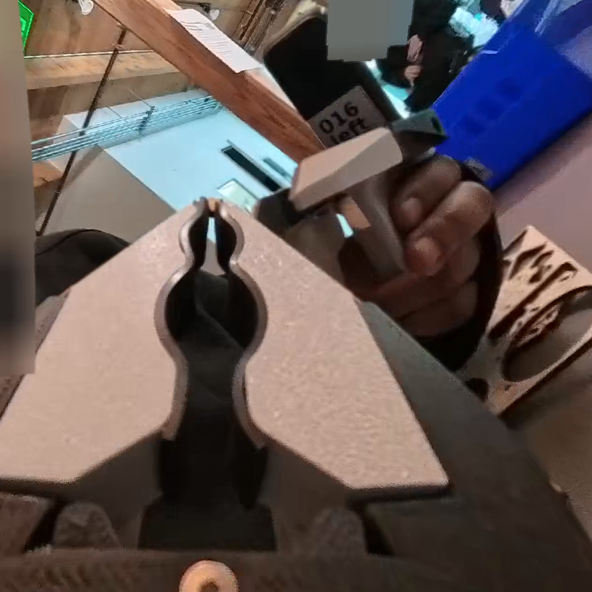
Distance of the spot at (88, 143) from the lens? Tell me briefly.
Estimated at 3930 mm.
which one closer to camera, the spot at (84, 80) or the spot at (350, 401)? Answer in a sentence.
The spot at (350, 401) is nearer.
Range to the spot at (309, 73)? Tell me briefly.
Roughly 276 mm.
In the actual world, the spot at (350, 401) is how far from the spot at (309, 73)? Tell me briefly.
About 242 mm, straight-line.
What's the distance from my viewpoint to the spot at (495, 347)? Tell me briefly.
277 mm.
I'm checking: the spot at (573, 303) further than 200 mm from the camera?
Yes
Need depth of the spot at (157, 437) from the camera. Answer in a sentence.
The spot at (157, 437) sits about 69 mm away.
What's the spatial distance between the spot at (88, 143) and the spot at (495, 347)? Answer in a sentence.
It's about 4321 mm.
